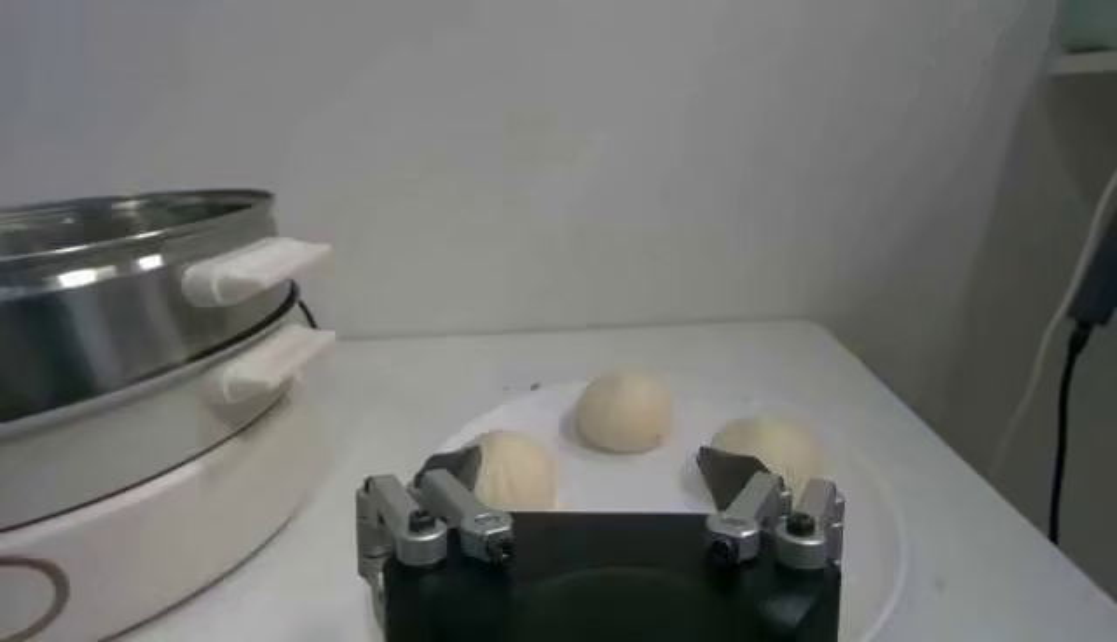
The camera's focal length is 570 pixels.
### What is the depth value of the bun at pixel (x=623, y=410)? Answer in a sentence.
The range from the camera to the bun at pixel (x=623, y=410) is 0.457 m.

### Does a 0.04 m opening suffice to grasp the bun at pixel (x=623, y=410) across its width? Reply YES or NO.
NO

